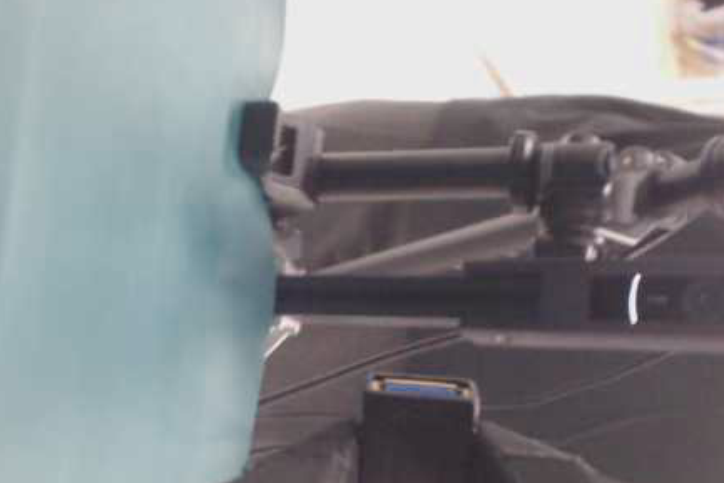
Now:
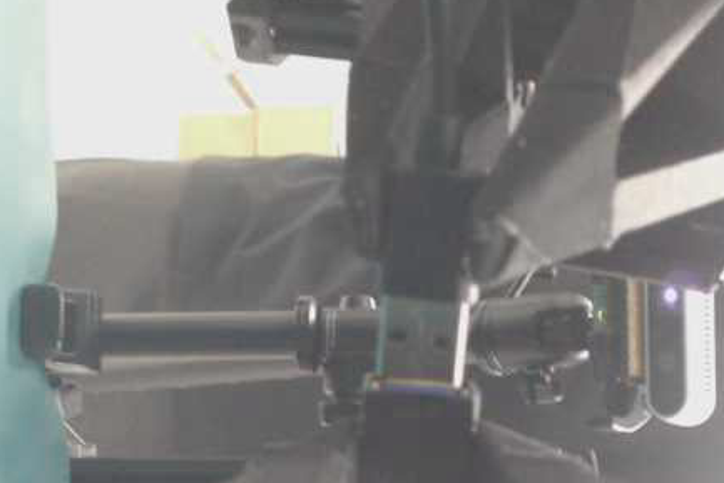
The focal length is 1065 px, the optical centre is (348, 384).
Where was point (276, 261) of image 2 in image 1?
hidden
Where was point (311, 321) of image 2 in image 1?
[527, 157]
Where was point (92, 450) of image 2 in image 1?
[301, 271]
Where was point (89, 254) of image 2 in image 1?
hidden
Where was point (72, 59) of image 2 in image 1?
[356, 62]
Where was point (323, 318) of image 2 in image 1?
[539, 154]
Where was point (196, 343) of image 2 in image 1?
[410, 179]
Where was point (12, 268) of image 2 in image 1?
[234, 81]
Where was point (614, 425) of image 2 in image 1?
out of view
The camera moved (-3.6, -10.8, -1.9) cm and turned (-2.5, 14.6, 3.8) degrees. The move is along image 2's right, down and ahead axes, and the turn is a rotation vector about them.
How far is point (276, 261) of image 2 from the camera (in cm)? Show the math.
Match in image 1: hidden, so can't triangulate
Depth ≈ 100.4 cm
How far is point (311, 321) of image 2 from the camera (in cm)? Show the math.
Match in image 1: (527, 157)
Lens distortion: small
With the camera's turn undone = (527, 157) rotated by (2.5, -14.6, -3.8) degrees = (237, 107)
Shift in y = 107 − 321 = -214 px
Pixels from centre = 107 − 384 = -277 px
Depth = (focal length × move down − pixels from centre × move ahead) / shift = (1065 × (-10.8) − (-277) × (-1.9)) / (-214) = (-11502 − 526.3) / (-214) = -12028.3 / (-214) = 56.2 cm
